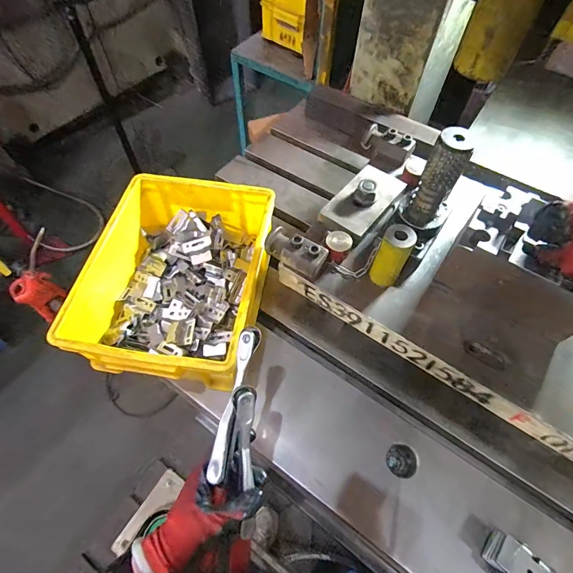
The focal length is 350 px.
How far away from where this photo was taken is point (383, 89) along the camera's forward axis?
85.5 cm

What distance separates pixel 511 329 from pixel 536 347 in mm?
35

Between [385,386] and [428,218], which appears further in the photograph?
[385,386]

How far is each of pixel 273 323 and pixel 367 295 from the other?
228mm

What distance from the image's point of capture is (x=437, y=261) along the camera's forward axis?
0.540 m

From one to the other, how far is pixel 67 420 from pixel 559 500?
171.8 centimetres

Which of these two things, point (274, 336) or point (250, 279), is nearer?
point (250, 279)

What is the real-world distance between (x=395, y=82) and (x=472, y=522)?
0.876 meters

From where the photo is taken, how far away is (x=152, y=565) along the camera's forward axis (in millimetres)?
356

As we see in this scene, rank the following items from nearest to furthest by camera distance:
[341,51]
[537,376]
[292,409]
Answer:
[537,376]
[292,409]
[341,51]

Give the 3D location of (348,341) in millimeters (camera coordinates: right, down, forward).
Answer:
(111, 98, 624)

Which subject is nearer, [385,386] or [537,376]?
[537,376]

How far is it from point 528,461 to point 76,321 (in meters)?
0.689

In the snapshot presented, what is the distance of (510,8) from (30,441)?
1.932 m

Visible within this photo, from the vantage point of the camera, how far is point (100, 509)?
1.493 meters

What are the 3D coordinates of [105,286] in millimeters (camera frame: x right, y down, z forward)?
(-297, 0, 573)

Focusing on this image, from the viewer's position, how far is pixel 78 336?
1.745 ft

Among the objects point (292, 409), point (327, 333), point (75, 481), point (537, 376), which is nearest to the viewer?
point (537, 376)

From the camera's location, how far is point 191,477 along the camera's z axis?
0.401 metres

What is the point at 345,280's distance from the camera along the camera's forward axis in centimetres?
52.3

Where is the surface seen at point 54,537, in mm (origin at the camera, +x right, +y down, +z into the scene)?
(-935, 1011, 1406)

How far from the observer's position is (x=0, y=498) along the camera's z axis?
1377mm

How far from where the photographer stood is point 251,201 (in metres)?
0.633
